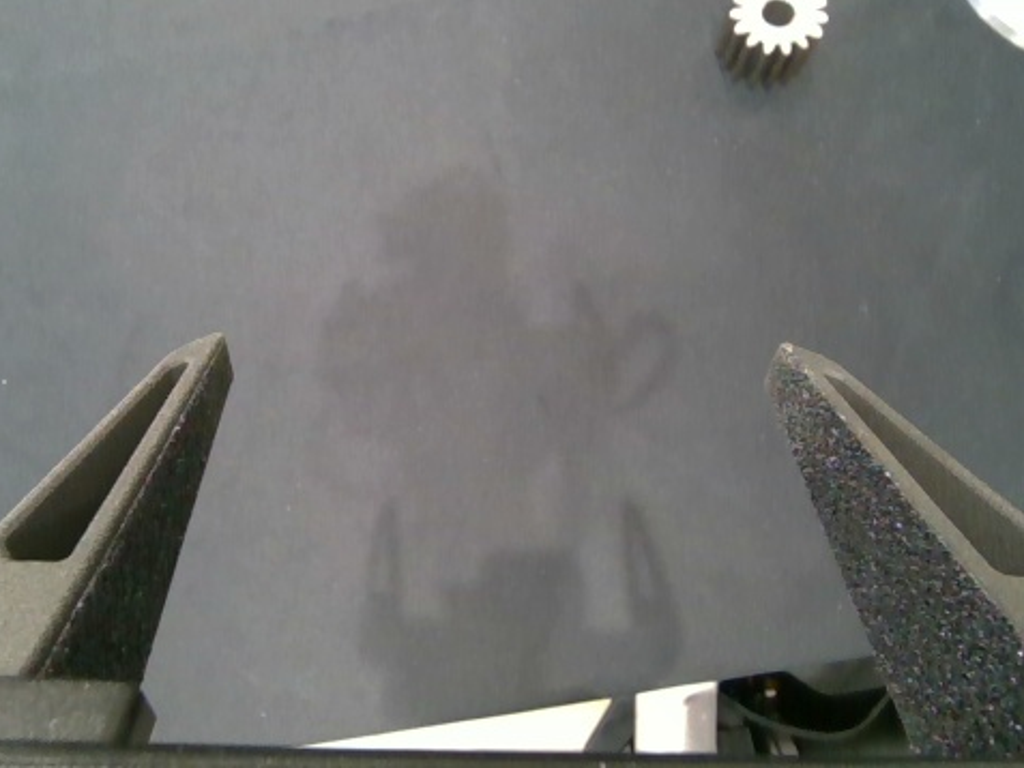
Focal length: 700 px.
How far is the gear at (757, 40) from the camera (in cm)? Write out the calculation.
True span ≈ 4.2 cm
Edges: (722, 40), (818, 40)
Span in the image = 818 - 722 = 96 px
Depth = focal length · true span / span in the image = 700 · 4.2 / 96 = 30.6 cm
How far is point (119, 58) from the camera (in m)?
0.38
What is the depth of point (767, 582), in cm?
29.7
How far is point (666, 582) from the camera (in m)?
0.30
